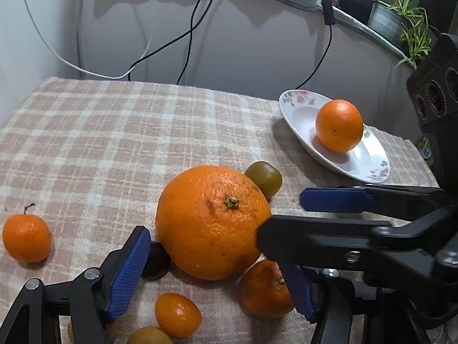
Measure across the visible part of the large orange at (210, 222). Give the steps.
True size ~ 6.5 cm
Opposite edges: (196, 277), (225, 167)
Size in the image = sqrt((225 - 196)**2 + (277 - 167)**2) = 114 px
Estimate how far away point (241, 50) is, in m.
0.402
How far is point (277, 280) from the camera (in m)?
0.110
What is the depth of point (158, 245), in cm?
12.6
